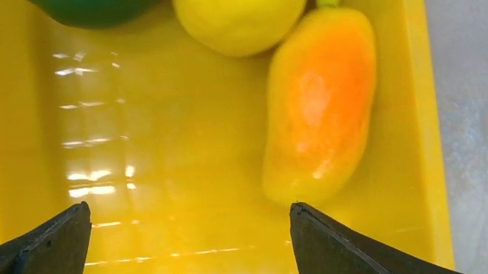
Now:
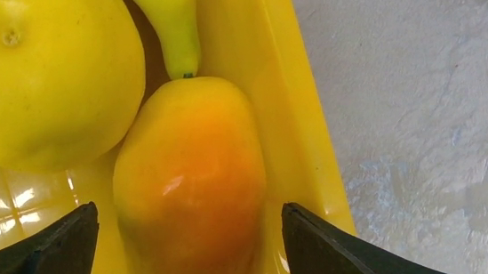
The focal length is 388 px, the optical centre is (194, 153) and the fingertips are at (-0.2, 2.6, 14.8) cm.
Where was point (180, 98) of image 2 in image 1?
[325, 18]
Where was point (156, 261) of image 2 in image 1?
[295, 114]
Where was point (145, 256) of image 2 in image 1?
[291, 110]
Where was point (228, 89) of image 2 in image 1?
[359, 17]
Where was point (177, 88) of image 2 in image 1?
[323, 12]
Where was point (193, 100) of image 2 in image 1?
[333, 20]
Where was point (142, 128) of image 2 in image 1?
[295, 35]
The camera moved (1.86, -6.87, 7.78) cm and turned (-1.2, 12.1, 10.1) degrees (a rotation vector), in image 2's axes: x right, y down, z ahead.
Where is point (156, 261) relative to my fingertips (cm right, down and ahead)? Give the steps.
In image 1: (295, 114)
Lens distortion: small
Without the rotation = (295, 114) rotated by (1.2, -12.1, -10.1) degrees = (203, 97)
Disparity in y = 97 - 261 = -164 px
Pixels from centre = 97 - 153 = -56 px
Depth = (focal length * move down - pixels from centre * move ahead) / disparity = (388 * (-6.87) - (-56) * 7.78) / (-164) = (-2665.56 - (-435.68)) / (-164) = -2229.88 / (-164) = 13.6 cm
Right of the camera = (x - centre x) * depth / focal length = (156 - 194) * 13.6 / 388 = -1.3 cm
Down from the camera = (y - centre y) * depth / focal length = (261 - 153) * 13.6 / 388 = 3.8 cm
Offset = (right, down, depth) - fingertips = (-1.3, 3.8, 13.6) - (-0.2, 2.6, 14.8) = (-1.1, 1.2, -1.2) cm
Would the fingertips close on that exact spot? yes
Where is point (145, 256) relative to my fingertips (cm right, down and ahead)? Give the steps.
In image 1: (291, 110)
Lens distortion: small
Without the rotation = (291, 110) rotated by (1.2, -12.1, -10.1) degrees = (198, 94)
Disparity in y = 94 - 256 = -162 px
Pixels from centre = 94 - 153 = -59 px
Depth = (focal length * move down - pixels from centre * move ahead) / disparity = (388 * (-6.87) - (-59) * 7.78) / (-162) = (-2665.56 - (-459.02)) / (-162) = -2206.54 / (-162) = 13.6 cm
Right of the camera = (x - centre x) * depth / focal length = (145 - 194) * 13.6 / 388 = -1.7 cm
Down from the camera = (y - centre y) * depth / focal length = (256 - 153) * 13.6 / 388 = 3.6 cm
Offset = (right, down, depth) - fingertips = (-1.7, 3.6, 13.6) - (-0.2, 2.6, 14.8) = (-1.5, 1.0, -1.2) cm
Would the fingertips close on that exact spot? yes
